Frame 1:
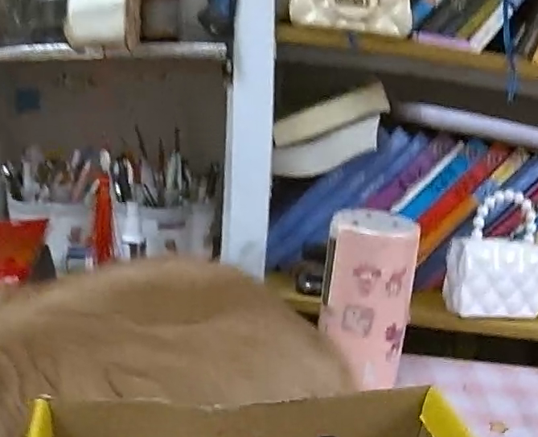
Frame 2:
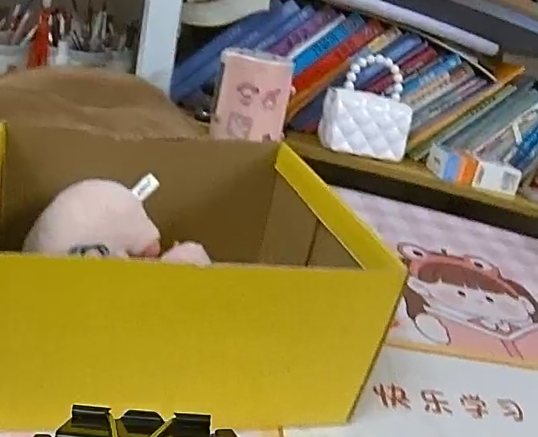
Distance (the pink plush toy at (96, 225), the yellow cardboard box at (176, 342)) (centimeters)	13.7
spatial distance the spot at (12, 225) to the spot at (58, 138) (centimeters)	8.1
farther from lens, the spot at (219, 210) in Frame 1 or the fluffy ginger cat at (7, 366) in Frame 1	spot at (219, 210) in Frame 1
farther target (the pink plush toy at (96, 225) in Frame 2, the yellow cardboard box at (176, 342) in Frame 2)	pink plush toy
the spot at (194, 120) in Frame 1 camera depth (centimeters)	87.3
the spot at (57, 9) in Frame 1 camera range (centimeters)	68.5
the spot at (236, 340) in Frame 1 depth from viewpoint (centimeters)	44.6
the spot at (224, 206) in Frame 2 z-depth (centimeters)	51.1
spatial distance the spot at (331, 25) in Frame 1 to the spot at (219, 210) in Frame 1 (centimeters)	32.5
